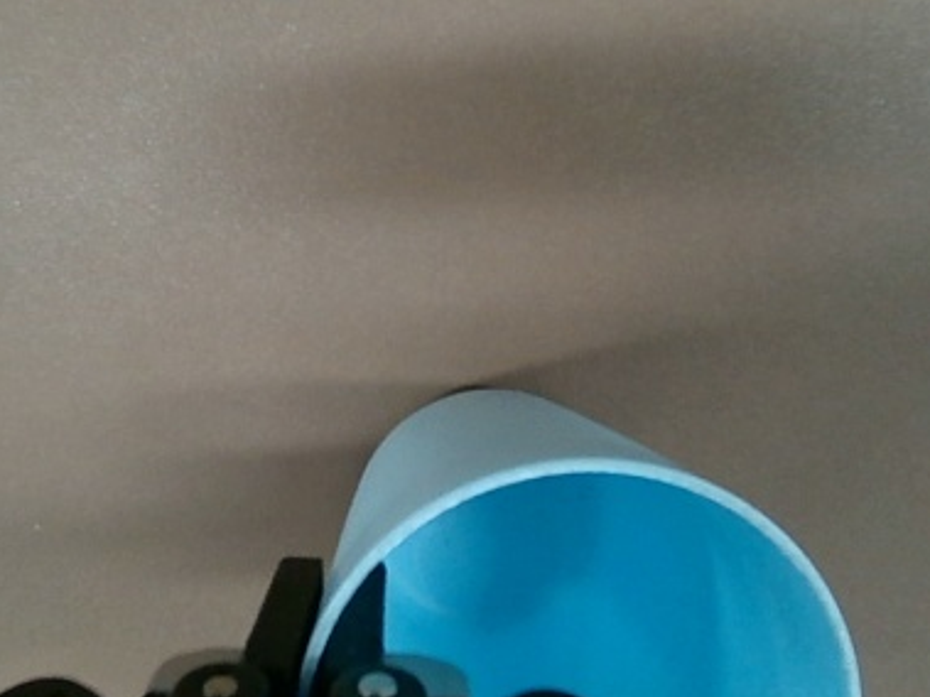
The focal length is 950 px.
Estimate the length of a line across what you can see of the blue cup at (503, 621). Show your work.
Real size ≈ 7.2 cm
Edge pixels: (316, 628), (838, 610)
Size in pixels = sqrt((838 - 316)^2 + (628 - 610)^2) = 522 px
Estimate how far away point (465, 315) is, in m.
0.202
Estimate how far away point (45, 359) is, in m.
0.206
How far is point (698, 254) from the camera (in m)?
0.198
